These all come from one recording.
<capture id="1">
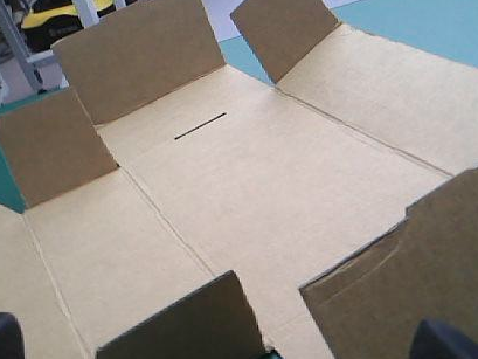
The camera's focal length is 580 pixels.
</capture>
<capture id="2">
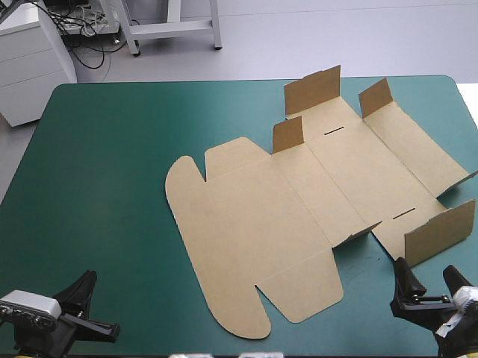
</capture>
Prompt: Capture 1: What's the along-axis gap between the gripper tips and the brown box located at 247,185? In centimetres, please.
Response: Close to 34.2 cm.

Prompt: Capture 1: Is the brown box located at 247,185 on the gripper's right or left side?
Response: Right, as far as I can tell.

